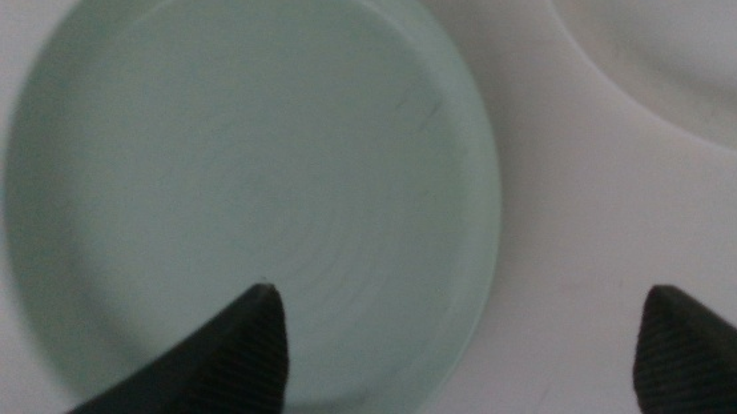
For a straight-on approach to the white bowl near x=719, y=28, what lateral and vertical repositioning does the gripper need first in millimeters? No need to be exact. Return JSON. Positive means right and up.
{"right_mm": 88, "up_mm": 49}
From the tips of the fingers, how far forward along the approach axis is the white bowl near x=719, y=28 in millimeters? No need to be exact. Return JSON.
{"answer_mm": 99}
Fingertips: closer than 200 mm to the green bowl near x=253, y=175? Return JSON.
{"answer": true}
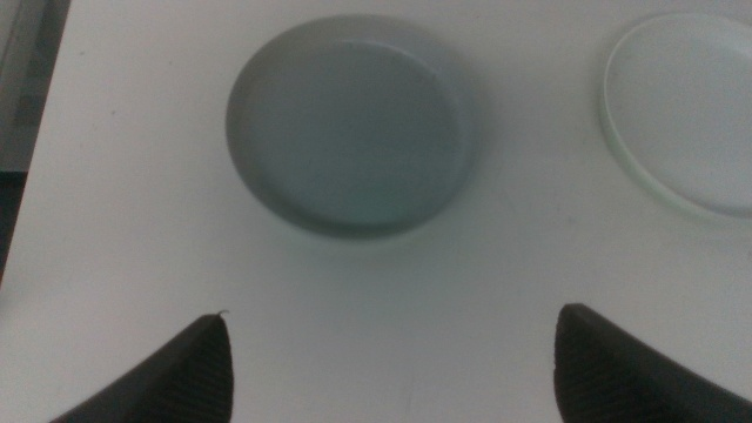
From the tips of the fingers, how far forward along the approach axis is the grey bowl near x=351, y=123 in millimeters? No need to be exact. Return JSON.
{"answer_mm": 292}
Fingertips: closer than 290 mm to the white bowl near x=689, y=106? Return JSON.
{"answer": false}
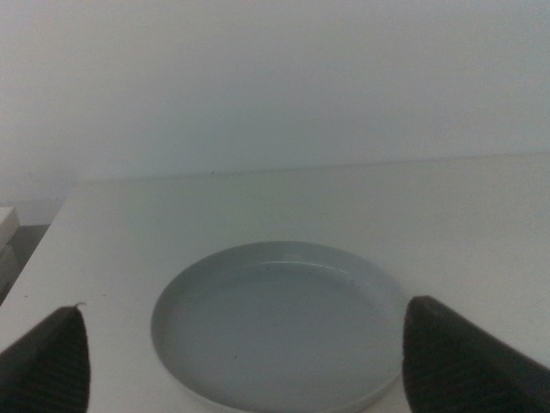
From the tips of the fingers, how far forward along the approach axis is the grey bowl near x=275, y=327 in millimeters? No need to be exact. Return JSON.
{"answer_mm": 214}
